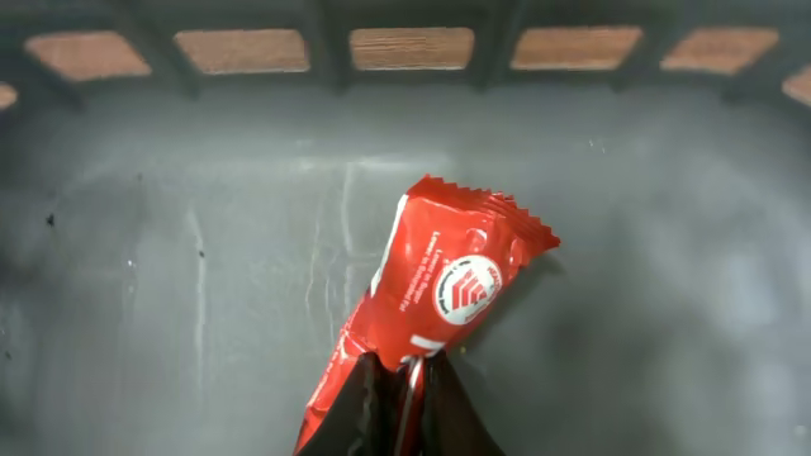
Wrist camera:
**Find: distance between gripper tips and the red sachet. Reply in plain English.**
Straight-line range from the fingertips to the red sachet: 3.8 centimeters.

